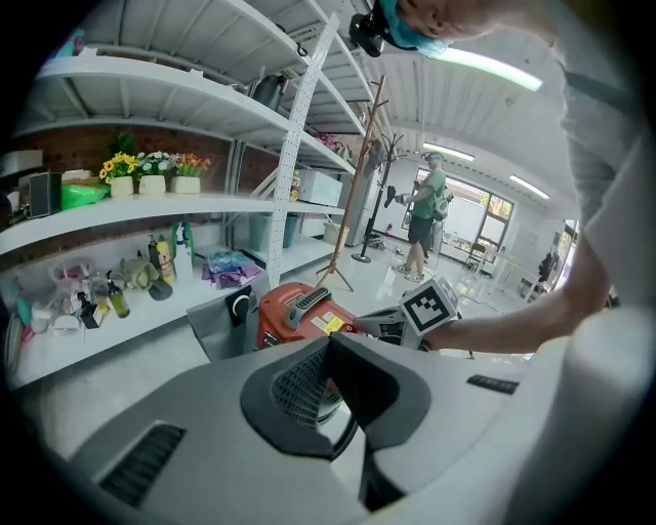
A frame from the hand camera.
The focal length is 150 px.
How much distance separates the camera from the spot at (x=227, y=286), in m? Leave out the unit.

0.686

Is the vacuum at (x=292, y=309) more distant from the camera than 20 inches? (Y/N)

N

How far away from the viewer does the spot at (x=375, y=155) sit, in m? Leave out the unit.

0.871

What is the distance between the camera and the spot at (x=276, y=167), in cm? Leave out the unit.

134.0

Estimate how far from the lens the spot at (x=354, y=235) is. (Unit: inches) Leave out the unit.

97.4

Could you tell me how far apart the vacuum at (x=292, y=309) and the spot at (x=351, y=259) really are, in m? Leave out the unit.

1.786

